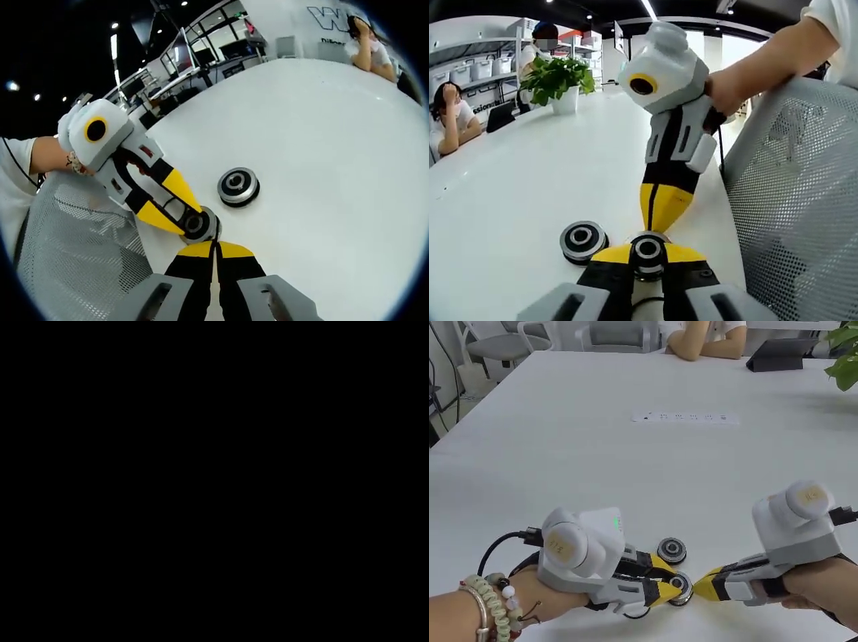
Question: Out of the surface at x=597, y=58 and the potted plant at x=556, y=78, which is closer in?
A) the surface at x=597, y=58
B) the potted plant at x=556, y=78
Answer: B

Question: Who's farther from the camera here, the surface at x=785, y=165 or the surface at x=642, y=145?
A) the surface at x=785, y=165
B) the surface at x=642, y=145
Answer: B

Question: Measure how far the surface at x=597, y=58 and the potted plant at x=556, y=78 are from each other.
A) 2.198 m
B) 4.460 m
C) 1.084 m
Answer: B

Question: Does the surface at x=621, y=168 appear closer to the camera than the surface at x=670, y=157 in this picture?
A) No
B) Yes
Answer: A

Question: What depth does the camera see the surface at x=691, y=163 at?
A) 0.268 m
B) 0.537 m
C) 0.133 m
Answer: C

